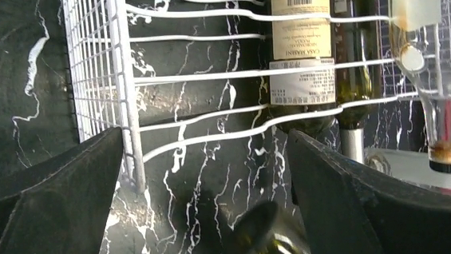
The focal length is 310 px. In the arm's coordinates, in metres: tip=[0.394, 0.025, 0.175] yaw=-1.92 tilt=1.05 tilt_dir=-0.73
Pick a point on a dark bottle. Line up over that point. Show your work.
Dark bottle: at (268, 253)
Going straight down, the gripper lands at: (110, 126)
Error right in the picture ≈ 0.102 m
Error up in the picture ≈ -0.100 m
Picture right, in the arm's axes = (cos(yaw), sin(yaw)) = (cos(-1.92), sin(-1.92)) = (-0.342, -0.940)
Picture up, in the arm's axes = (-sin(yaw), cos(yaw)) = (0.940, -0.342)
Move = error right × picture right + error up × picture up = 0.102 × (-0.342, -0.940) + (-0.100) × (0.940, -0.342) = (-0.129, -0.062) m
Goal = tip + move = (0.394, 0.025) + (-0.129, -0.062) = (0.265, -0.037) m
Distance to move = √((-0.129)² + (-0.062)²) = 0.143 m
Lined up before moving (within 0.02 m)? 0.143 ≥ 0.02, so no
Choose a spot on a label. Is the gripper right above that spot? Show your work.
Label: at (298, 39)
Going straight down, the gripper lands at: (110, 126)
Error right in the picture ≈ 0.159 m
Error up in the picture ≈ 0.087 m
Picture right, in the arm's axes = (cos(yaw), sin(yaw)) = (cos(-1.92), sin(-1.92)) = (-0.342, -0.940)
Picture up, in the arm's axes = (-sin(yaw), cos(yaw)) = (0.940, -0.342)
Move = error right × picture right + error up × picture up = 0.159 × (-0.342, -0.940) + 0.087 × (0.940, -0.342) = (0.027, -0.179) m
Goal = tip + move = (0.394, 0.025) + (0.027, -0.179) = (0.421, -0.154) m
Distance to move = √(0.027² + (-0.179)²) = 0.181 m
Lined up (within 0.02 m)? 0.181 ≥ 0.02, so no
